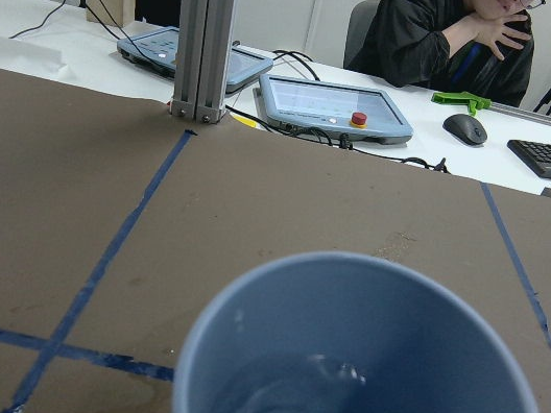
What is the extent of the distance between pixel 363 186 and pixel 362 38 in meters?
1.032

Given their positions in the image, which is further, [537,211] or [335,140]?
[335,140]

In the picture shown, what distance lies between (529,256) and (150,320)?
41.5 cm

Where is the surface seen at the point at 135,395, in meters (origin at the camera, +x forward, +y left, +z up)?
(0.315, 0.089, -0.121)

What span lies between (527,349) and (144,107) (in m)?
0.519

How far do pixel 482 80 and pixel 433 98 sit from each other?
213 millimetres

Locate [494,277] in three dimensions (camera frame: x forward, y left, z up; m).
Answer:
(0.492, -0.224, -0.073)

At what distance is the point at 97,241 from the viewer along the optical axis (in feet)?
1.385

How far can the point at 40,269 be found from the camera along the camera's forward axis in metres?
0.385

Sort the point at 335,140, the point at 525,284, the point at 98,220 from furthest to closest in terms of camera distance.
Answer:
the point at 335,140, the point at 525,284, the point at 98,220

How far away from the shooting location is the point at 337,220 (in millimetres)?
519

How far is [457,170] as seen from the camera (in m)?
0.911

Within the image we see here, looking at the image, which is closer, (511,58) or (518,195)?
(518,195)

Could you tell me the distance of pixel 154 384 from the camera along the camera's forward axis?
12.76 inches

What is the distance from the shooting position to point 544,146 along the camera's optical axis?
3.453 feet

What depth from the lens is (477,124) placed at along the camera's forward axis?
1053 mm

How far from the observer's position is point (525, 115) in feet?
4.060

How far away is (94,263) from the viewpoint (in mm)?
401

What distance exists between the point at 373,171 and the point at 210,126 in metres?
0.221

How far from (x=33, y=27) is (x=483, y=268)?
1.083 metres

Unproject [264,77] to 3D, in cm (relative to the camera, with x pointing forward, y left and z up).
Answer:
(102.1, 2.3, 27.5)

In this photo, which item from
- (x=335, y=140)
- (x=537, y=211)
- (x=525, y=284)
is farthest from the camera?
(x=335, y=140)
